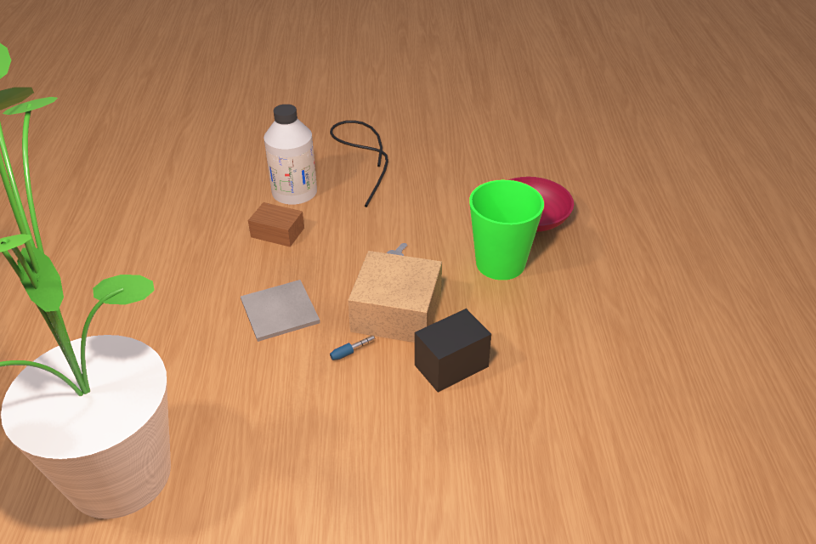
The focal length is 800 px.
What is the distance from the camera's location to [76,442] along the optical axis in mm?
656

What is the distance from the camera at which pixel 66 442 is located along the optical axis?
656mm

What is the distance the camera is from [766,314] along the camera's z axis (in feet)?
3.082

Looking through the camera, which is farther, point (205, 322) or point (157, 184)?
point (157, 184)

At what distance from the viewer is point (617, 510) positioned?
747 millimetres

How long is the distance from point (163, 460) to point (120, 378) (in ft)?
0.301

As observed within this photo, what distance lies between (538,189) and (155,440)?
0.622 m

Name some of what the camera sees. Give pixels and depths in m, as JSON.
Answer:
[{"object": "block", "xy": [452, 349], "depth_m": 0.828}, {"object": "tile", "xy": [280, 310], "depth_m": 0.938}]

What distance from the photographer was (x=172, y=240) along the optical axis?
1045 millimetres

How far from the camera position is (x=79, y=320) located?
0.935 metres

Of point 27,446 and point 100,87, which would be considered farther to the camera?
point 100,87

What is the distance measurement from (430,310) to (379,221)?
21.8 centimetres

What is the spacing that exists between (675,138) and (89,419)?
93.3cm

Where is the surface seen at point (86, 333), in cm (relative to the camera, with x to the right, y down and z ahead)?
(-26.4, 5.1, 65.7)

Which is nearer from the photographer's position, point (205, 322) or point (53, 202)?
point (205, 322)

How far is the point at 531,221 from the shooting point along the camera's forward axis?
91.8cm

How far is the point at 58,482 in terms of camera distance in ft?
2.256

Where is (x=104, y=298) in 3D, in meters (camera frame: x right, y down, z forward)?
(-0.245, 0.022, 0.646)
